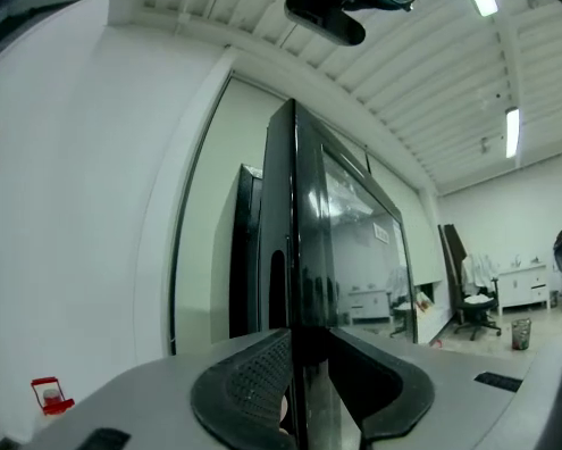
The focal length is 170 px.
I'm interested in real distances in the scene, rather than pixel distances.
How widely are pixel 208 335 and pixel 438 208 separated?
4.421 meters

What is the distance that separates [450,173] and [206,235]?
4.613m

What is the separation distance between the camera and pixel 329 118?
1819mm

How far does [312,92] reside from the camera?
154.0cm

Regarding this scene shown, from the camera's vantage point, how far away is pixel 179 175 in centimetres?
80.8

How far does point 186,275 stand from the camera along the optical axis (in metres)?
0.730

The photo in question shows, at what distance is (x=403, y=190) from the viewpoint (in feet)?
7.908

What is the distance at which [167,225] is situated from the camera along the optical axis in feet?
2.073

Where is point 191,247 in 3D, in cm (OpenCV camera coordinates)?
(-43.1, 9.8, 78.8)

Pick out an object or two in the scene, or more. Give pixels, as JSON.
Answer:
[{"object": "fridge door", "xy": [319, 241]}]

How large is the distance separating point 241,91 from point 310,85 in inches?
27.00

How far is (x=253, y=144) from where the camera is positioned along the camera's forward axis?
1.185 meters

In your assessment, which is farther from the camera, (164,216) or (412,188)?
(412,188)

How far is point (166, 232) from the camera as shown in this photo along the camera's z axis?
625 mm

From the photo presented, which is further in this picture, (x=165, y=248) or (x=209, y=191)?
(x=209, y=191)

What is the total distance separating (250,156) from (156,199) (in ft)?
2.227

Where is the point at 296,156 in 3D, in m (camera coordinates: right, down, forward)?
(0.012, -0.054, 0.132)

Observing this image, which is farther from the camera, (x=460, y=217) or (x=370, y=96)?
(x=460, y=217)
